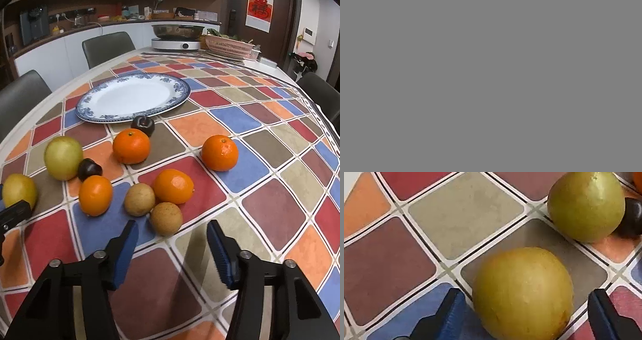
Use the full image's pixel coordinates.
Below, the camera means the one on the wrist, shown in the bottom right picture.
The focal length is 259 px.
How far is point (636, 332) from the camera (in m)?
0.082
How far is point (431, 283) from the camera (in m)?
0.151
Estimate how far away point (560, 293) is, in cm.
10.9
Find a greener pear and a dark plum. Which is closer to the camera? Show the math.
Greener pear: pixel (586, 203), depth ~ 13.9 cm
Dark plum: pixel (633, 218), depth ~ 16.0 cm
Comparison: 13.9 < 16.0
Closer to the camera: greener pear
